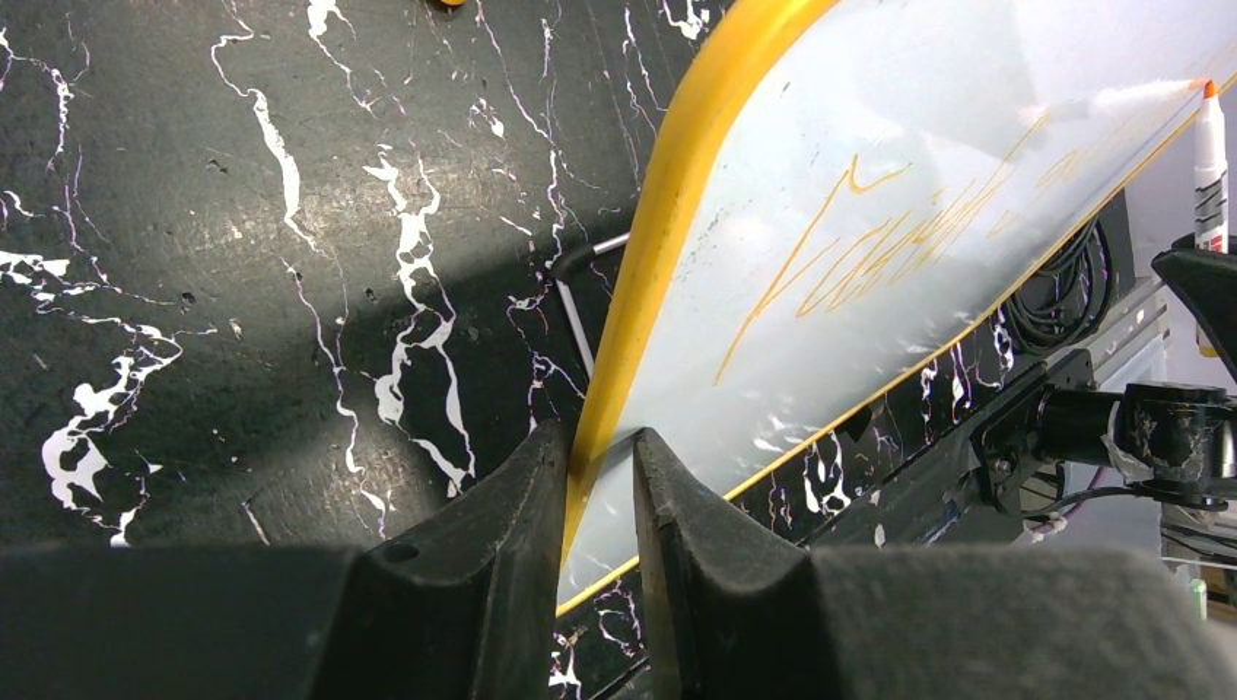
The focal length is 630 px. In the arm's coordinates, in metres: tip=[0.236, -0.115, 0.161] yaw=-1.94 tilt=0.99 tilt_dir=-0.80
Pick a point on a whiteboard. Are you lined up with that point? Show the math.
Whiteboard: at (943, 127)
Spot straight below the gripper: (418, 391)
Error right in the image: about 0.039 m
Error up in the image: about 0.061 m
Image right, in the arm's axes = (cos(yaw), sin(yaw)) = (cos(-1.94), sin(-1.94)) = (-0.361, -0.933)
Image up, in the arm's axes = (-sin(yaw), cos(yaw)) = (0.933, -0.361)
Move = error right * image right + error up * image up = 0.039 * (-0.361, -0.933) + 0.061 * (0.933, -0.361) = (0.043, -0.058) m
New position = tip + move = (0.236, -0.115) + (0.043, -0.058) = (0.279, -0.173) m
Length of the move = sqrt(0.043^2 + (-0.058)^2) = 0.072 m
Lined up (within 0.02 m)? 0.072 >= 0.02, so no
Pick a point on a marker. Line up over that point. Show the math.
Marker: at (1217, 212)
Spot straight below the gripper: (418, 391)
Error right in the image: about 0.285 m
Error up in the image: about 0.079 m
Image right, in the arm's axes = (cos(yaw), sin(yaw)) = (cos(-1.94), sin(-1.94)) = (-0.361, -0.933)
Image up, in the arm's axes = (-sin(yaw), cos(yaw)) = (0.933, -0.361)
Move = error right * image right + error up * image up = 0.285 * (-0.361, -0.933) + 0.079 * (0.933, -0.361) = (-0.029, -0.294) m
New position = tip + move = (0.236, -0.115) + (-0.029, -0.294) = (0.207, -0.409) m
Length of the move = sqrt((-0.029)^2 + (-0.294)^2) = 0.295 m
Lined up already (within 0.02 m)? 0.295 >= 0.02, so no
